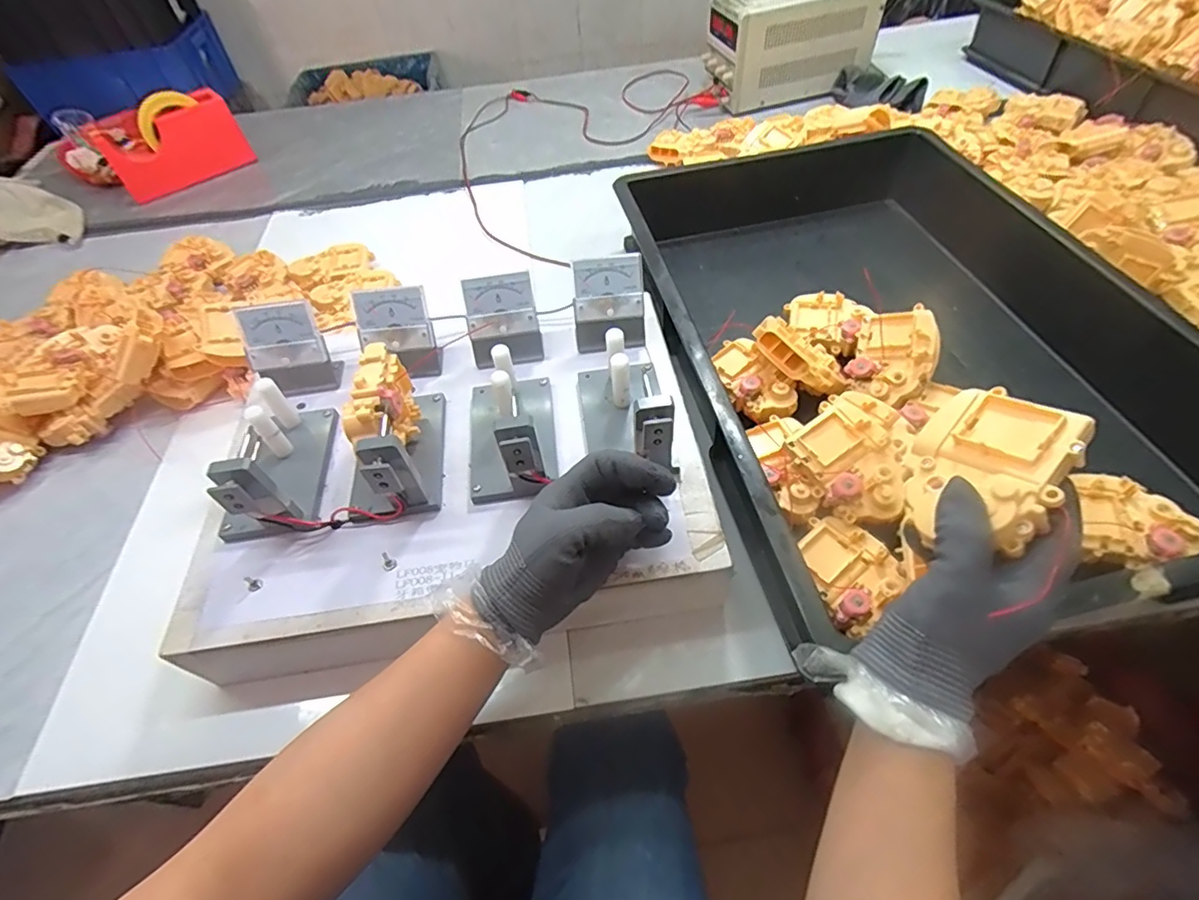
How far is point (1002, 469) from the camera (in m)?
0.292
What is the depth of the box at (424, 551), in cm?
44.4
